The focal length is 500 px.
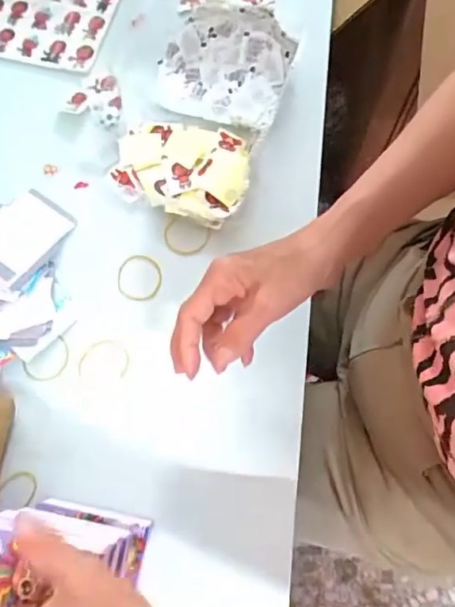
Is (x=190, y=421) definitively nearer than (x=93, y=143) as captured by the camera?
Yes

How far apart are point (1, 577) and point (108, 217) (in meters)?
0.301

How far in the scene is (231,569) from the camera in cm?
40.3

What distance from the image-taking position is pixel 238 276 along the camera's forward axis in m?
0.342

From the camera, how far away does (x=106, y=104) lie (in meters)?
0.512

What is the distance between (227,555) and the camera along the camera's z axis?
0.406 m

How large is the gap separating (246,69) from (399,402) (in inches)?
14.15

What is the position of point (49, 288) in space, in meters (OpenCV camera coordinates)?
(-0.162, -0.015, 0.460)

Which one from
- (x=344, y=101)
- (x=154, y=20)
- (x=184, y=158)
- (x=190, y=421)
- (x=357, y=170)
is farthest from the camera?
(x=357, y=170)

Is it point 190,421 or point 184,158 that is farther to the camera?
point 184,158

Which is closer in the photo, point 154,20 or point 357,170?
point 154,20

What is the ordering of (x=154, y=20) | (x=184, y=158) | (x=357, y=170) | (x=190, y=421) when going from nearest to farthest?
(x=190, y=421) < (x=184, y=158) < (x=154, y=20) < (x=357, y=170)

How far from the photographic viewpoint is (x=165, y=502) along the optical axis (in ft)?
1.363

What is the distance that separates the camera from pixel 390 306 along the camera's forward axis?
1.423 ft

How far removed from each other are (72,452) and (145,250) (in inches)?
7.42

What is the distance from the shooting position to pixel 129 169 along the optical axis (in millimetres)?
486

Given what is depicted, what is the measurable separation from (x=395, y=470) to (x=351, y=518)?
87 mm

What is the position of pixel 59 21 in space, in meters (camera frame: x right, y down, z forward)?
(-0.187, -0.313, 0.548)

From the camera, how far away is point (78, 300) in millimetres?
464

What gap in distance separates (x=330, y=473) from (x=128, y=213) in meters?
0.330

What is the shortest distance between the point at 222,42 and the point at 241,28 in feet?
0.078

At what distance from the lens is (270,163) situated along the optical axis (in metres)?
0.525

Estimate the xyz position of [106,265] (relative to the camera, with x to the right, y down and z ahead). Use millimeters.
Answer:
(-114, -37, 474)
